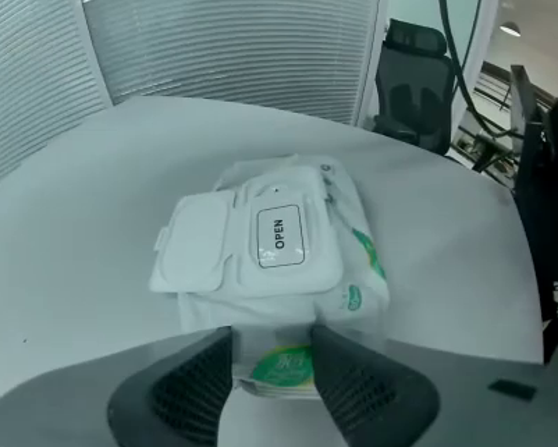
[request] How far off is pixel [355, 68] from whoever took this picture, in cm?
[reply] About 79.5 cm.
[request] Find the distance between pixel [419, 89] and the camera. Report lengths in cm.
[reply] About 81.0 cm.
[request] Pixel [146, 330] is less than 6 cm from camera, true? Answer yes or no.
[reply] No.
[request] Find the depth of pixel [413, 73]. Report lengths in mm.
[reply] About 788 mm.
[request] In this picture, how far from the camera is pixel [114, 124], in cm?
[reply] About 40.7 cm.
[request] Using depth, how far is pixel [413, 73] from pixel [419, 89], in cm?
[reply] About 8.7 cm.
